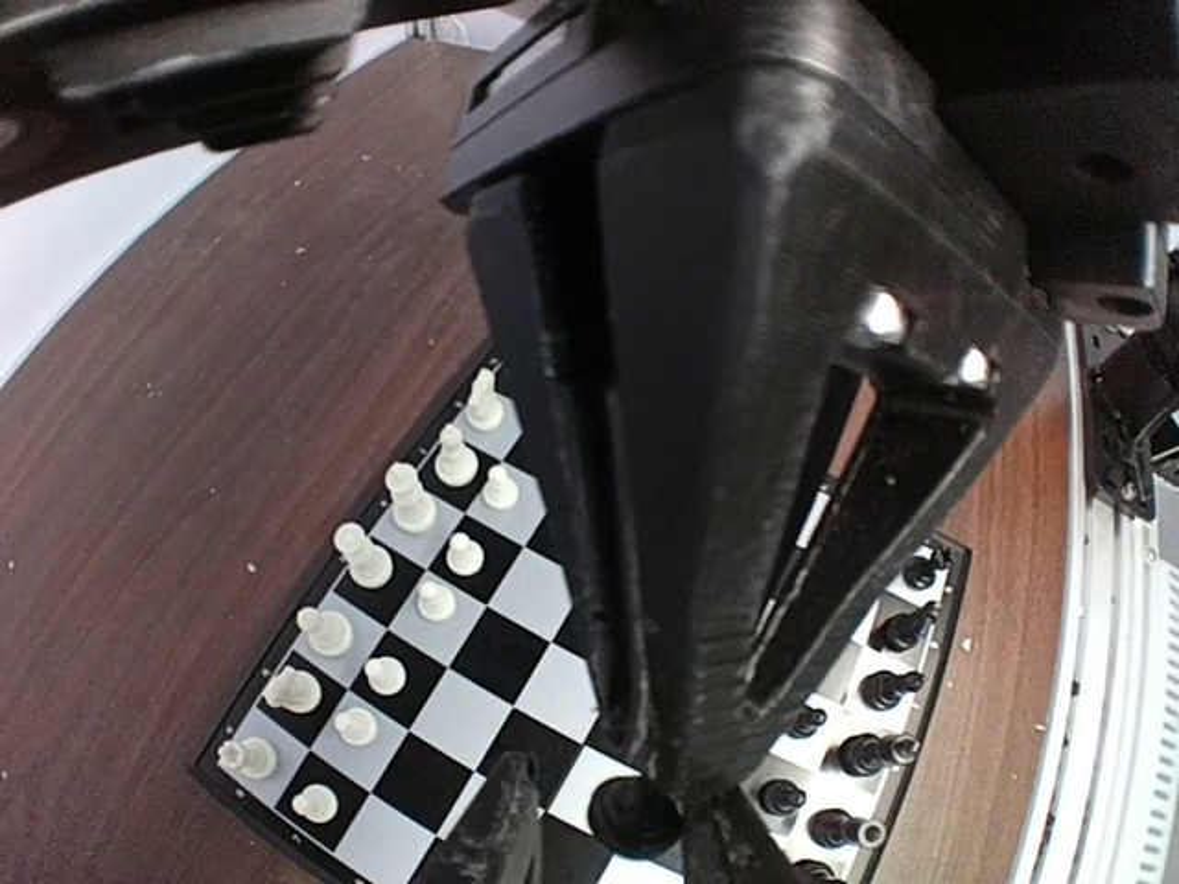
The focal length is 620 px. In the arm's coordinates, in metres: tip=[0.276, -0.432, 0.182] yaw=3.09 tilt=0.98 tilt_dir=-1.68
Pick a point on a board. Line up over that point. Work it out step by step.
Board: at (498, 682)
Going straight down, the gripper lands at: (612, 781)
Offset right in the picture ≈ -0.035 m
Offset up in the picture ≈ 0.045 m
Picture right, in the arm's axes = (cos(yaw), sin(yaw)) = (cos(3.09), sin(3.09)) = (-0.999, 0.052)
Picture up, in the arm's axes = (-sin(yaw), cos(yaw)) = (-0.052, -0.999)
Move = offset right × picture right + offset up × picture up = -0.035 × (-0.999, 0.052) + 0.045 × (-0.052, -0.999) = (0.033, -0.047) m
New position = tip + move = (0.276, -0.432) + (0.033, -0.047) = (0.309, -0.479) m
Distance to move = √(0.033² + (-0.047)²) = 0.057 m
Already lined up (within 0.02 m)? 0.057 ≥ 0.02, so no
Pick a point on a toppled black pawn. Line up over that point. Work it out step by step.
Toppled black pawn: at (881, 689)
Going straight down, the gripper lands at: (612, 781)
Offset right in the picture ≈ 0.128 m
Offset up in the picture ≈ 0.038 m
Picture right, in the arm's axes = (cos(yaw), sin(yaw)) = (cos(3.09), sin(3.09)) = (-0.999, 0.052)
Picture up, in the arm's axes = (-sin(yaw), cos(yaw)) = (-0.052, -0.999)
Move = offset right × picture right + offset up × picture up = 0.128 × (-0.999, 0.052) + 0.038 × (-0.052, -0.999) = (-0.130, -0.031) m
New position = tip + move = (0.276, -0.432) + (-0.130, -0.031) = (0.146, -0.463) m
Distance to move = √((-0.130)² + (-0.031)²) = 0.134 m
Already lined up (within 0.02 m)? 0.134 ≥ 0.02, so no
